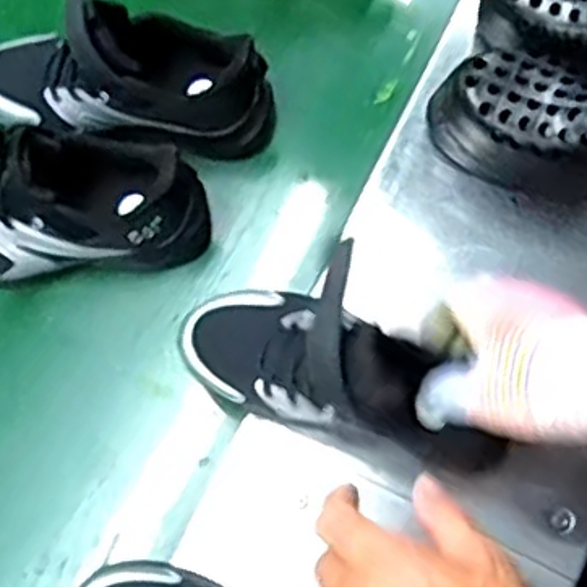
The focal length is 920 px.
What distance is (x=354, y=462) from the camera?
621mm

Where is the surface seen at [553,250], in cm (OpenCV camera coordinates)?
(18.3, -3.0, 64.3)

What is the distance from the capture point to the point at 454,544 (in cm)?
42.8

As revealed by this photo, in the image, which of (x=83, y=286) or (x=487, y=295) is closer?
(x=487, y=295)

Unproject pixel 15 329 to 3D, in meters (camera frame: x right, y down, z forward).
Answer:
(-0.201, 0.027, 0.668)

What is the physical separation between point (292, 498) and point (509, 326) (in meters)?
0.214

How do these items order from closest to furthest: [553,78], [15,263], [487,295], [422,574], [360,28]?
[422,574]
[487,295]
[553,78]
[15,263]
[360,28]

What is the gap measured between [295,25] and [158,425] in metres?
0.335

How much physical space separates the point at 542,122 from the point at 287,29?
0.259 m

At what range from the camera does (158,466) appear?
65.1 cm

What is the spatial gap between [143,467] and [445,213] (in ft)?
0.917

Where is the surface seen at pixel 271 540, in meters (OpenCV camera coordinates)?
(-0.014, 0.164, 0.605)

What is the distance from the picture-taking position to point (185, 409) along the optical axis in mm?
664

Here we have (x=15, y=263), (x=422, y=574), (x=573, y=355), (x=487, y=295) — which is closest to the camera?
(x=422, y=574)

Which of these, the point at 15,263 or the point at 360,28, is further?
the point at 360,28

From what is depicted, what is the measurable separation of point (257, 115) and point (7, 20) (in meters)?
0.234

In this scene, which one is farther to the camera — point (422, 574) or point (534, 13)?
point (534, 13)

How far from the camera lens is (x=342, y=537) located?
0.437m

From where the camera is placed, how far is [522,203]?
64.6 cm

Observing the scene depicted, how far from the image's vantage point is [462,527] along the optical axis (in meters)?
0.433

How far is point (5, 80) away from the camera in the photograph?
0.671m

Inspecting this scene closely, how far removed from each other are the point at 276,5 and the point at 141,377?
12.32 inches

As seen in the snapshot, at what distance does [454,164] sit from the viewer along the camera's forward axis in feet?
2.126
